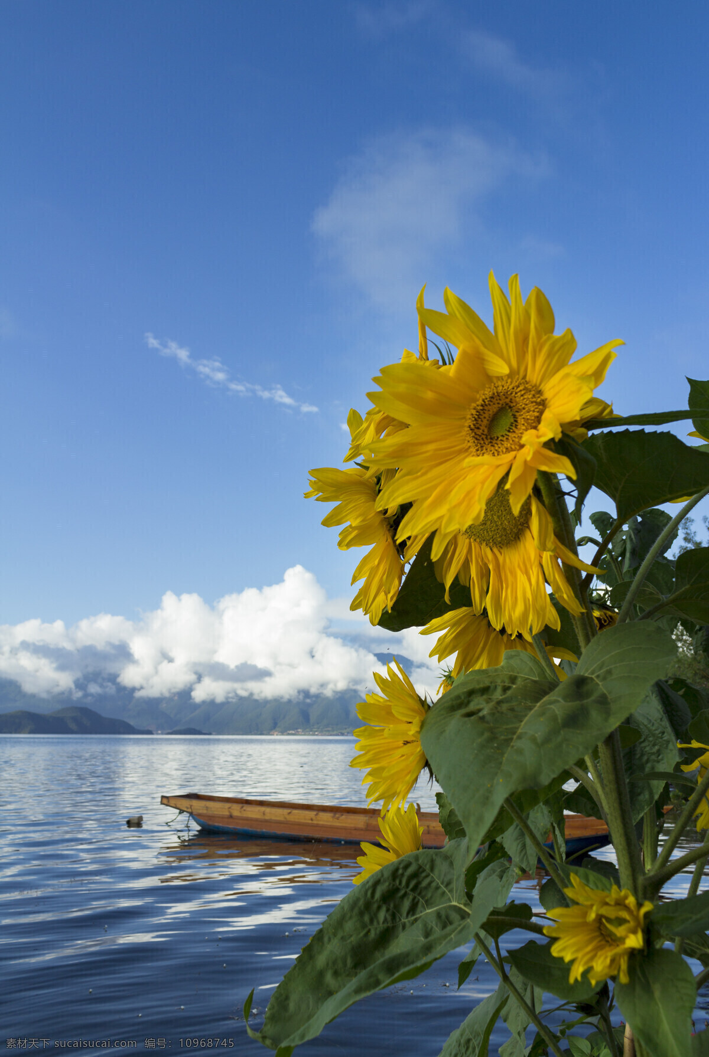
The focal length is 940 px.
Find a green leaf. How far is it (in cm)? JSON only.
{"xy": [536, 721], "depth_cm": 57.9}
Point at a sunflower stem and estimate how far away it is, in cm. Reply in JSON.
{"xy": [619, 813], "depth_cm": 68.6}
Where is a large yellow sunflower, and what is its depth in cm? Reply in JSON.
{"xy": [483, 411], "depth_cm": 67.9}
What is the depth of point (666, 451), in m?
0.69
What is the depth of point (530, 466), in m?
0.62
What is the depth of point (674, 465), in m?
0.69
